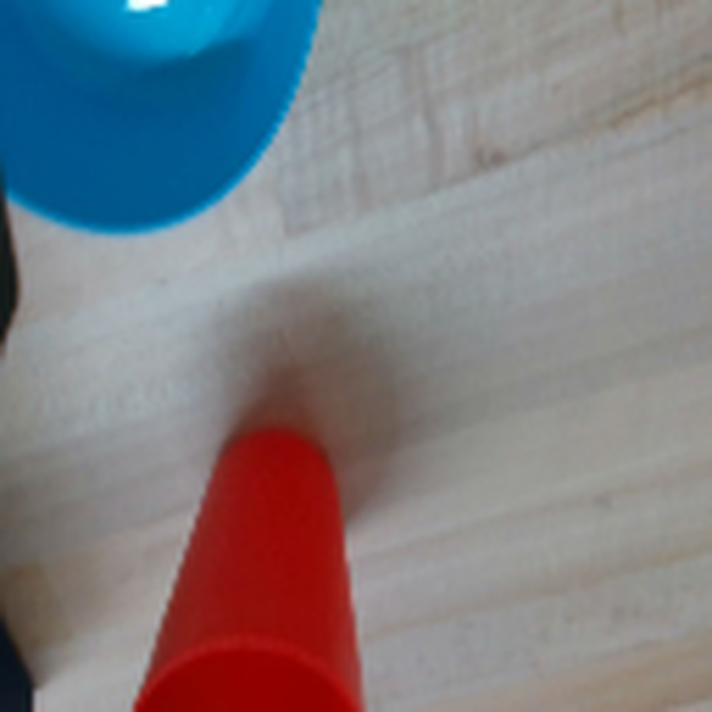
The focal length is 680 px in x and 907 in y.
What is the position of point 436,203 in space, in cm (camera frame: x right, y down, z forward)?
(2.5, -3.6, 21.6)

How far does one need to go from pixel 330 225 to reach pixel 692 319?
0.404 ft

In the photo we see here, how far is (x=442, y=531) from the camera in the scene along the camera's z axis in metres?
0.264

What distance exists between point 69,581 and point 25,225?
0.363 feet

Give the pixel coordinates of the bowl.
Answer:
[152, 97]

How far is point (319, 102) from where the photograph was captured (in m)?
0.204

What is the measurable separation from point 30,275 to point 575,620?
0.739 ft

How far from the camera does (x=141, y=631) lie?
11.04 inches

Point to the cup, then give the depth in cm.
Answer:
[264, 586], 17.8 cm

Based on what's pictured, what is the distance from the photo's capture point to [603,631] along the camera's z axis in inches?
11.16

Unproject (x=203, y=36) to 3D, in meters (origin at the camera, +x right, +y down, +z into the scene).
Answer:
(-0.044, -0.067, 0.196)

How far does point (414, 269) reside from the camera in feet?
0.735

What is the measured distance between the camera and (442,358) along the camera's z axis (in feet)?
0.773

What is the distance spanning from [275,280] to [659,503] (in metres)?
0.156

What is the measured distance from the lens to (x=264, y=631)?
0.166 metres

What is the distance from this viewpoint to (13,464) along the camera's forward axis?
9.80 inches

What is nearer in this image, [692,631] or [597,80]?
[597,80]
